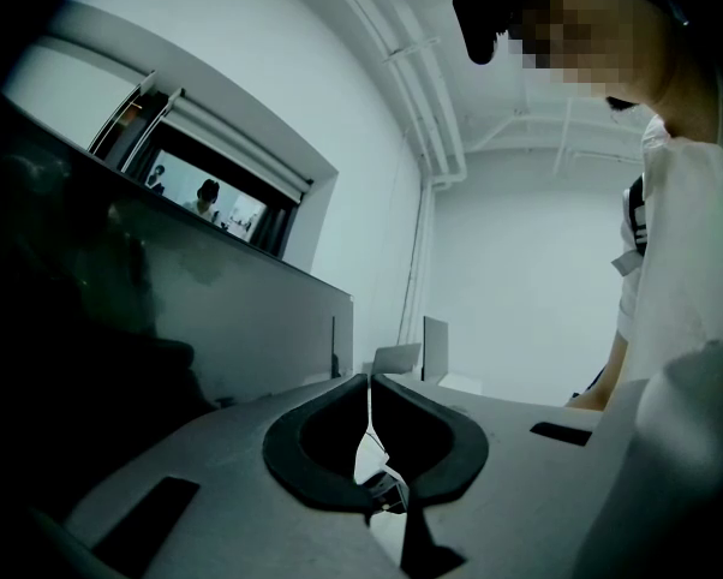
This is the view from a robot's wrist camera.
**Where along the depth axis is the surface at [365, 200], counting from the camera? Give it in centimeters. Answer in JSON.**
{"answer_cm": 93.3}

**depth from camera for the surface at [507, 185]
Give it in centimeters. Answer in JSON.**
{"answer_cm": 151.7}

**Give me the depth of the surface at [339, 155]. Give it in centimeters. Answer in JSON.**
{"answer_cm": 73.3}

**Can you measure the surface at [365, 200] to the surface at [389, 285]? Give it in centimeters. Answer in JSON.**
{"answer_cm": 59.3}

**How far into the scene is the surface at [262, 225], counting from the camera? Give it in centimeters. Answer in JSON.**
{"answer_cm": 89.6}

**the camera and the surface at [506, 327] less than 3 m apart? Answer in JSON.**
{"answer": true}

